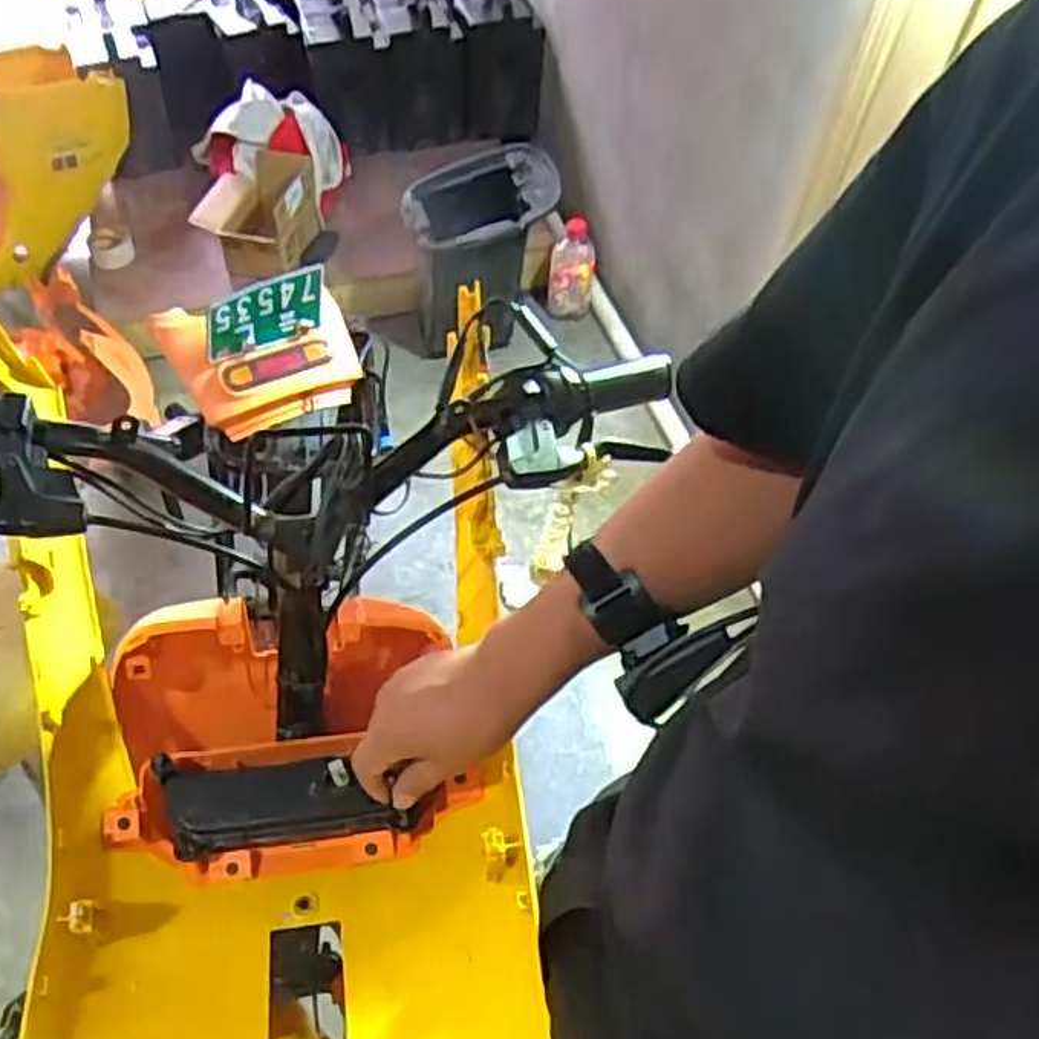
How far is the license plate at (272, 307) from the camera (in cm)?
111.4
